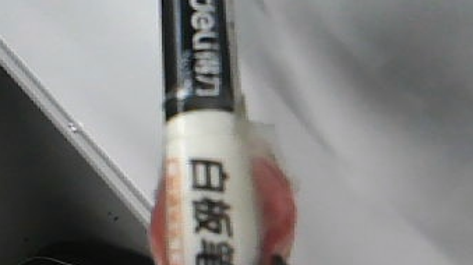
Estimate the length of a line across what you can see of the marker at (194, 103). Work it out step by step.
True span ≈ 1.5 cm
Edge pixels: (164, 104), (242, 102)
Span in the image = √((242 - 164)² + (104 - 102)²) = 78 px
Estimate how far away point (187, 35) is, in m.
0.133
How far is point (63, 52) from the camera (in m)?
0.276
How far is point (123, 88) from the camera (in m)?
0.253
